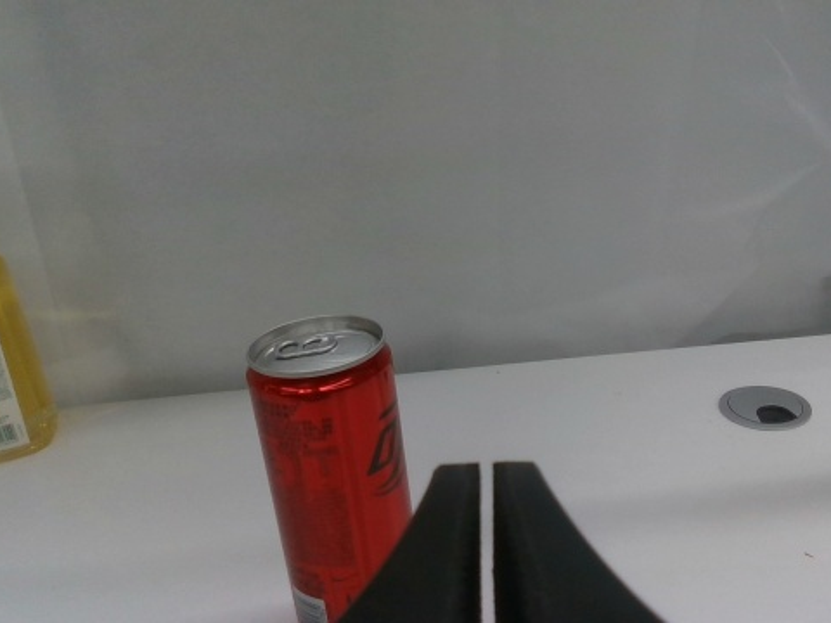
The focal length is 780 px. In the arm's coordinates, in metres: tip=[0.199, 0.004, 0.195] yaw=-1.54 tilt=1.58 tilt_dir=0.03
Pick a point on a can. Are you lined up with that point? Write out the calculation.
Can: at (333, 468)
Where the gripper would land if lowered vertically: below the image
Error right in the image ~ -0.060 m
Error up in the image ~ 0.154 m
Image right, in the arm's axes = (cos(yaw), sin(yaw)) = (cos(-1.54), sin(-1.54)) = (0.031, -1.000)
Image up, in the arm's axes = (-sin(yaw), cos(yaw)) = (1.000, 0.031)
Move = error right * image right + error up * image up = -0.060 * (0.031, -1.000) + 0.154 * (1.000, 0.031) = (0.152, 0.065) m
New position = tip + move = (0.199, 0.004) + (0.152, 0.065) = (0.351, 0.069) m
Length of the move = sqrt(0.152**2 + 0.065**2) = 0.165 m
Lined up (within 0.02 m)? 0.165 >= 0.02, so no
